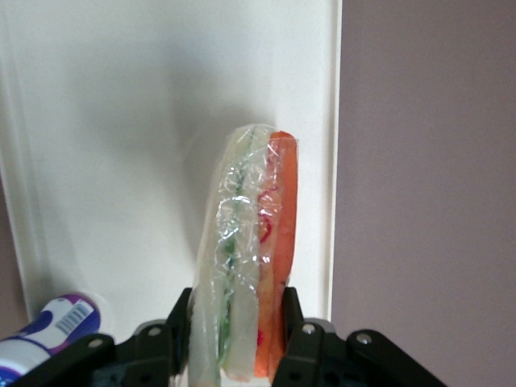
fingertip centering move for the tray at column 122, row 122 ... left: 104 mm, up: 98 mm
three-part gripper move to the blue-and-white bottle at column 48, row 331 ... left: 152 mm, down: 60 mm, forward: 70 mm
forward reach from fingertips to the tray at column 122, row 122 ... 108 mm
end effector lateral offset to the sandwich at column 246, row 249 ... right: 3 mm
